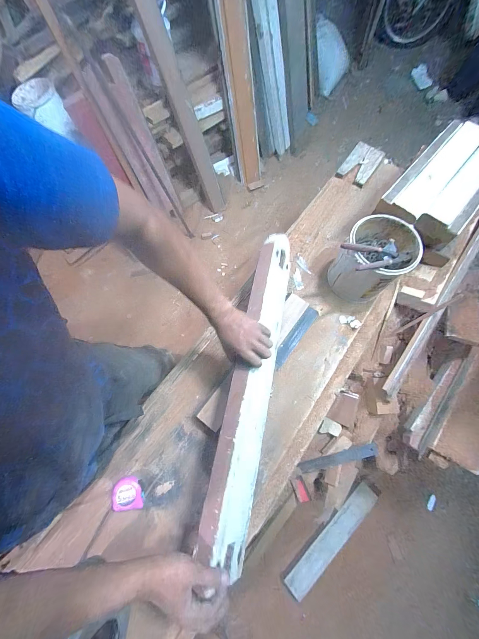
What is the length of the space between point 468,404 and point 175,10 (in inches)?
89.69

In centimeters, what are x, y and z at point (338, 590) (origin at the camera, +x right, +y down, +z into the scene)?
(47.5, 129.3, 119.0)

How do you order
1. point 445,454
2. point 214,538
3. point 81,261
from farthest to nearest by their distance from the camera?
point 81,261, point 445,454, point 214,538

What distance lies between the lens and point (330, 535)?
1.213m

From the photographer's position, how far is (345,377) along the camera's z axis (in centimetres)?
72.2

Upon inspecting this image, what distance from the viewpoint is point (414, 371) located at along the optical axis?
87.3 cm

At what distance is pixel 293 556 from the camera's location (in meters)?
1.181

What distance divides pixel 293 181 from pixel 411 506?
2039 mm

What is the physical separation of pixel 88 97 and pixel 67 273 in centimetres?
88.6

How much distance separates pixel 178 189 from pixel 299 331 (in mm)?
1395

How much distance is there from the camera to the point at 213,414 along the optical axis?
60.5 centimetres

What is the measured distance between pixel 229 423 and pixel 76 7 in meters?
2.337

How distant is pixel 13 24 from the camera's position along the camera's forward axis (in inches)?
53.24

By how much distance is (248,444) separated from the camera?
0.517 meters

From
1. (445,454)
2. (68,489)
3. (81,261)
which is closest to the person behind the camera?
(68,489)

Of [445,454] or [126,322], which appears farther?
[126,322]

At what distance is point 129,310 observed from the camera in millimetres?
1465

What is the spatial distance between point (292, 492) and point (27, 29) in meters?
2.592

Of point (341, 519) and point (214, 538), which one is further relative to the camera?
point (341, 519)

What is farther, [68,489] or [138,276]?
[138,276]

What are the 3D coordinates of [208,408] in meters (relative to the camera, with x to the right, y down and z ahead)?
(-0.076, 0.220, 0.617)

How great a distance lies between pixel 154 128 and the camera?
4.364ft

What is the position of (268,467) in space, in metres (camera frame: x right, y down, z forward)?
(0.073, 0.374, 0.630)
